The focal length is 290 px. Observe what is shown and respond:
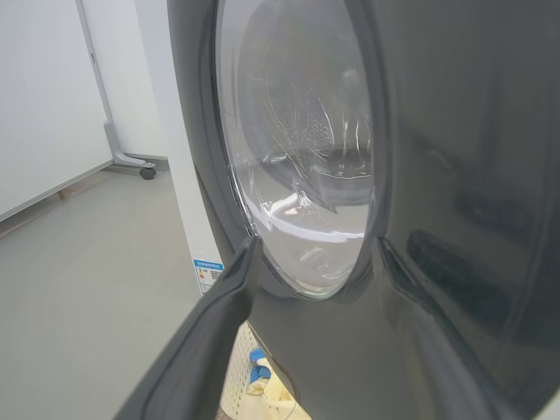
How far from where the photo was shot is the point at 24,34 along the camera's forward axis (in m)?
0.892

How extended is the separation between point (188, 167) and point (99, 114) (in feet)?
3.133

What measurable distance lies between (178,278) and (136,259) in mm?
159

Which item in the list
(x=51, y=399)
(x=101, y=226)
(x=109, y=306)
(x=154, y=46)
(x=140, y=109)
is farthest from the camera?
(x=140, y=109)

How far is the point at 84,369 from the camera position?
0.583 metres

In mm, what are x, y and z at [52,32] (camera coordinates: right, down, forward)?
(-743, -580, 968)

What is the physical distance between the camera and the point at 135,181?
1292 millimetres

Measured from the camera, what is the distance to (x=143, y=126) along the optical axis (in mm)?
1246

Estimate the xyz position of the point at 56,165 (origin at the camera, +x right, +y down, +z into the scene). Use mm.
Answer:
(-775, -156, 1065)

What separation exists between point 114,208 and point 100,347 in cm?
60.6

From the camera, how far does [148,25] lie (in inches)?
15.32

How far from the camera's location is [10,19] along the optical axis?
33.37 inches

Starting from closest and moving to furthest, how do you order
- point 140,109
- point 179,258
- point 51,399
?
point 51,399, point 179,258, point 140,109

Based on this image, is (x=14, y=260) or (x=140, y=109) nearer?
(x=14, y=260)

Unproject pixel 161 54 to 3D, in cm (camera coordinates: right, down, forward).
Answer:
(-15.8, -20.9, 39.4)

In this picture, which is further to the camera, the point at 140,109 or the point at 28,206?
the point at 140,109

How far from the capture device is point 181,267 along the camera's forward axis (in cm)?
81.0

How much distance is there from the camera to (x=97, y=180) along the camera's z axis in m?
1.306

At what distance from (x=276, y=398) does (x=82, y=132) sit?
1.162 m

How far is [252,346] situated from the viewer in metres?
0.552

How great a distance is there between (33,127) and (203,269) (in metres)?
0.813

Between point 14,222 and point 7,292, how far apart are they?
35.6cm

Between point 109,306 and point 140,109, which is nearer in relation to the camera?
point 109,306
